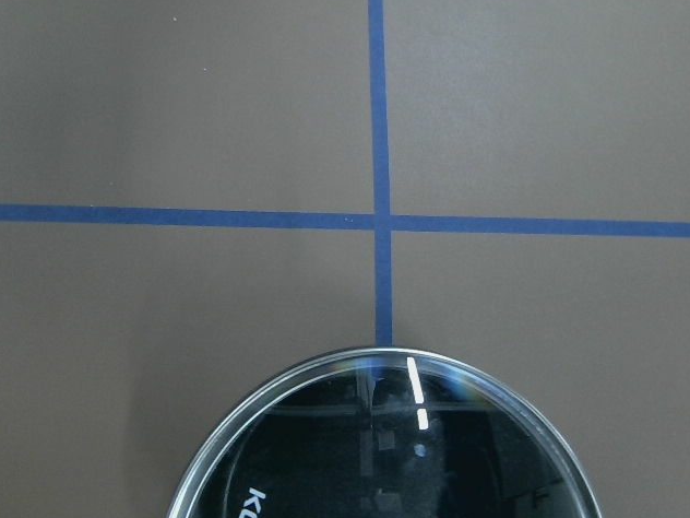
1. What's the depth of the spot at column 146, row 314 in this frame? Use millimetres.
Roughly 289 mm
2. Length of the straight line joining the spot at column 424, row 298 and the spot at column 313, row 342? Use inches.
Roughly 2.8 in
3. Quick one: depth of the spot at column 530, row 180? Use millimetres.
Roughly 322 mm
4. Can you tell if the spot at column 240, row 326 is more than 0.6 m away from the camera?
No
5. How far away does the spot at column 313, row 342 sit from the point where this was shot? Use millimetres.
Roughly 294 mm
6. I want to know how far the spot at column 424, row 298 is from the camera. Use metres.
Roughly 0.303 m
